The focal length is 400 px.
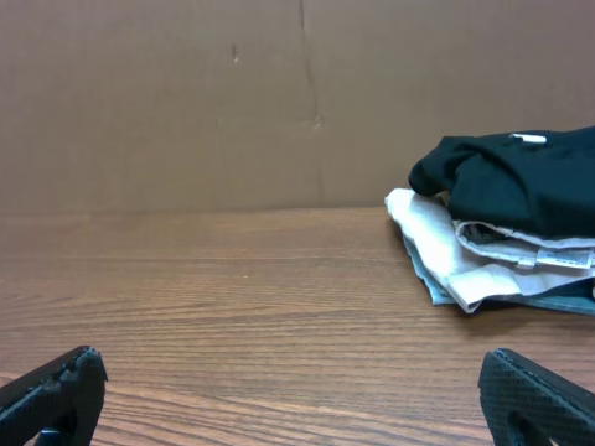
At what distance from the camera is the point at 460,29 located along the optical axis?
1.641 feet

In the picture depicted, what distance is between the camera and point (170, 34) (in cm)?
55.3

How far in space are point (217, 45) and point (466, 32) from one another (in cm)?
32.6

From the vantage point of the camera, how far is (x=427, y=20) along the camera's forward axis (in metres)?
0.501

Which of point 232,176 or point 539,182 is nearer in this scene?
point 539,182

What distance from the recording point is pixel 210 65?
1.857 feet

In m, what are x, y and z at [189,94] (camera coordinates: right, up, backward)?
(-0.161, 0.190, -0.592)

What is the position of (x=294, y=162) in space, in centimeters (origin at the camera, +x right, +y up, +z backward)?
(-0.5, 9.3, -62.0)

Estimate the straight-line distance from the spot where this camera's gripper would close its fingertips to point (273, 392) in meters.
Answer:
0.250

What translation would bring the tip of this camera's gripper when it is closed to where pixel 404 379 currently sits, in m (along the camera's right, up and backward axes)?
(0.087, -0.090, -0.226)

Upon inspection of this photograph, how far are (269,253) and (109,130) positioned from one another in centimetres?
34.6

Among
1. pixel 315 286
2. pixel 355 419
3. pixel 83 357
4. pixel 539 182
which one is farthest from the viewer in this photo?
pixel 315 286

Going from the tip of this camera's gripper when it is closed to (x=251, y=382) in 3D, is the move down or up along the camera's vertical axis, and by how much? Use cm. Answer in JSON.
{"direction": "down", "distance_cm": 9.9}

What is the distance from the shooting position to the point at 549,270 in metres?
0.333

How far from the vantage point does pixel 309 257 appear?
51.3cm

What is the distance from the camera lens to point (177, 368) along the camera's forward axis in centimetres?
35.9

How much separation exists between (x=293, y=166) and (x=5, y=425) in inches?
22.65

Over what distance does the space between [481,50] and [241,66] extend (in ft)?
1.038

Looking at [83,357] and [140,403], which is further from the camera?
[140,403]

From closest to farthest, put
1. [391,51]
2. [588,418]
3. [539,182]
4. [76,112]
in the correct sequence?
[588,418] → [539,182] → [391,51] → [76,112]

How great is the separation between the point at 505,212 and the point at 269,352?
0.232 m

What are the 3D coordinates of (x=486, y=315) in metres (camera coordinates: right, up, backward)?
(0.177, -0.087, -0.378)

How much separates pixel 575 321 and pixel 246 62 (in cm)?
48.8

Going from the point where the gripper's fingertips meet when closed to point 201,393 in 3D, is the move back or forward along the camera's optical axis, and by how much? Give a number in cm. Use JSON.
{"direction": "forward", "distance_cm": 23.4}

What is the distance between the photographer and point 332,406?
0.305m

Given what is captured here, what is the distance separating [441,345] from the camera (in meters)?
0.350

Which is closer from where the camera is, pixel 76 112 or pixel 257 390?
pixel 257 390
